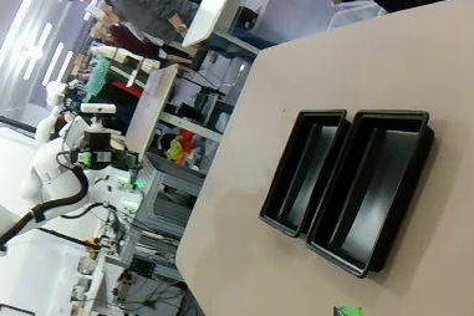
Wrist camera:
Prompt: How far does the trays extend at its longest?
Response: About 19.0 centimeters.

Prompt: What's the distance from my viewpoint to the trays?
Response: About 52.9 centimeters.

